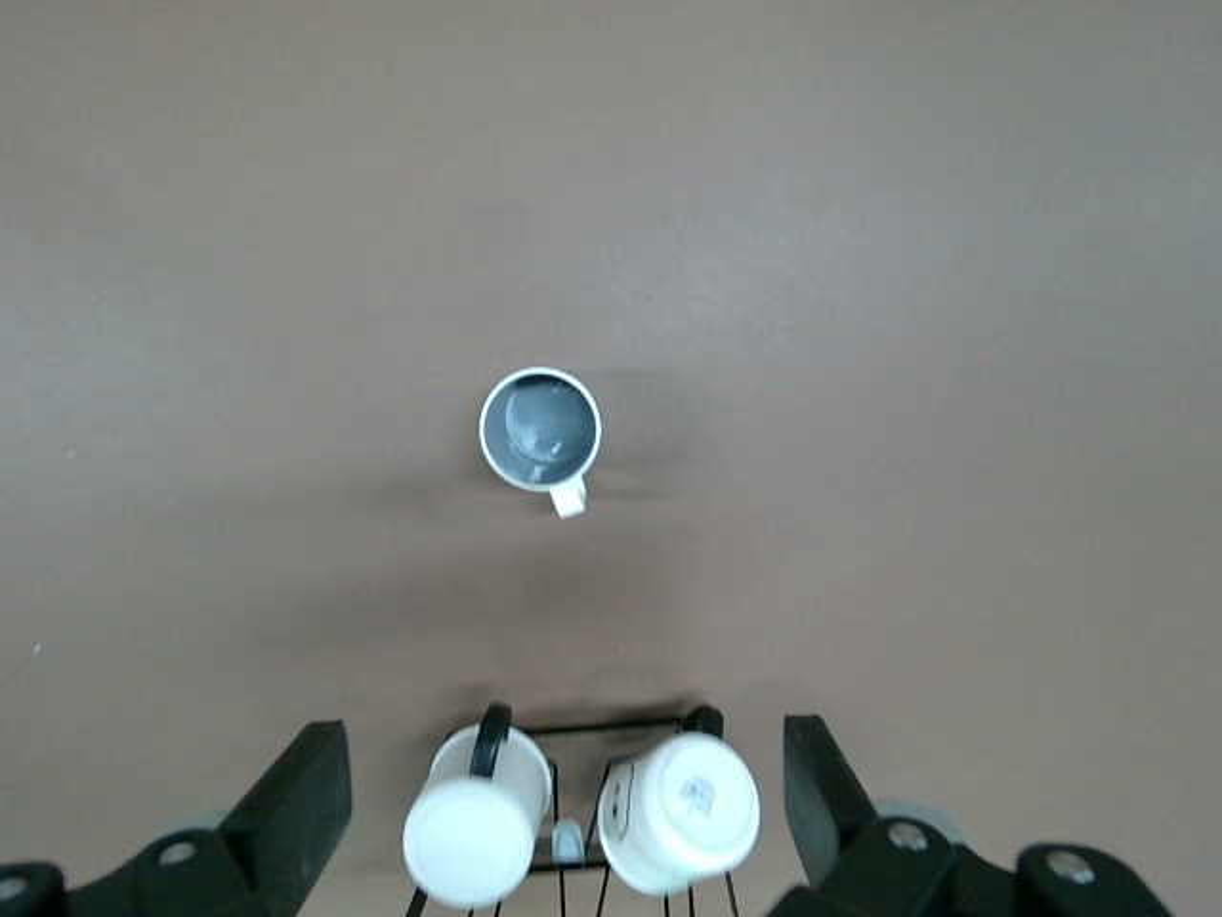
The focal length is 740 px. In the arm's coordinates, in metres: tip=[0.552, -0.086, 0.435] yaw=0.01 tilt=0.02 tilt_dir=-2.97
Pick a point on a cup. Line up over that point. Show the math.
Cup: at (478, 812)
Spot straight below the gripper: (608, 470)
Error right in the image ≈ -0.085 m
Error up in the image ≈ -0.205 m
Image right, in the arm's axes = (cos(yaw), sin(yaw)) = (cos(0.01), sin(0.01)) = (1.000, 0.010)
Image up, in the arm's axes = (-sin(yaw), cos(yaw)) = (-0.010, 1.000)
Move = error right × image right + error up × image up = -0.085 × (1.000, 0.010) + (-0.205) × (-0.010, 1.000) = (-0.083, -0.206) m
Goal = tip + move = (0.552, -0.086) + (-0.083, -0.206) = (0.469, -0.292) m
Distance to move = √((-0.083)² + (-0.206)²) = 0.222 m
Already lined up (within 0.02 m)? 0.222 ≥ 0.02, so no
